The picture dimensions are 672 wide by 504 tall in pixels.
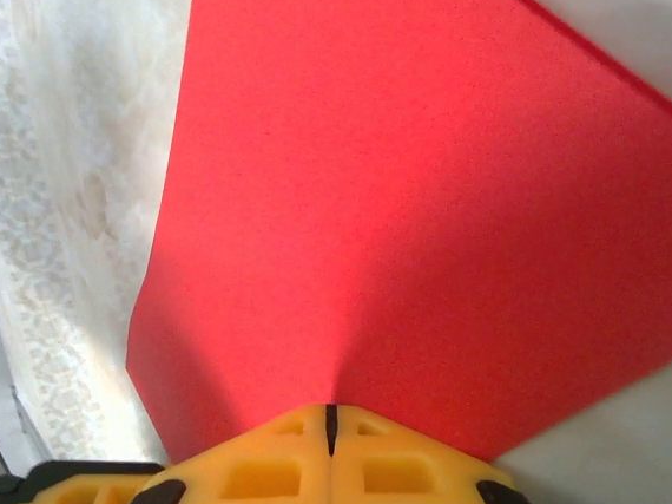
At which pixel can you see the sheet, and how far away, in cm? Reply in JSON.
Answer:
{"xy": [414, 214], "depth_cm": 7.0}

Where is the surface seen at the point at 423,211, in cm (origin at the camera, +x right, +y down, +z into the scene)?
(1.3, -0.6, 6.9)

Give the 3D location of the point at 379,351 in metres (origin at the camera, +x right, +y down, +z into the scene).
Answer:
(0.008, 0.018, 0.083)

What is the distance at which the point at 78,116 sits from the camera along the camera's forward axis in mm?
171

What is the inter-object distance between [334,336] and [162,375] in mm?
102

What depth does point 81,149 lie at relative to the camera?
17.7 cm

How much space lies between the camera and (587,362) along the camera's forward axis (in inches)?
2.22

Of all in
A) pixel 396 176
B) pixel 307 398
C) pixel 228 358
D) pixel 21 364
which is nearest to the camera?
pixel 396 176

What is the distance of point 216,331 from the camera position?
126mm

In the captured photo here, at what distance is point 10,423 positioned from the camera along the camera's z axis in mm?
655

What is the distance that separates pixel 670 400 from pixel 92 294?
22.3 centimetres

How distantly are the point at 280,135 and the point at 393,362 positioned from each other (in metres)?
0.047

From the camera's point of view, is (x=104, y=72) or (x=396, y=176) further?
(x=104, y=72)

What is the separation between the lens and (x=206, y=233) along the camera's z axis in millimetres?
118

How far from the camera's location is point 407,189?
0.231ft

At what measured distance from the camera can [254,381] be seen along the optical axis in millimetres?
117

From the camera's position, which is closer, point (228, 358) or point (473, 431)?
point (473, 431)

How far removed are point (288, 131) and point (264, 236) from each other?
2.4 centimetres
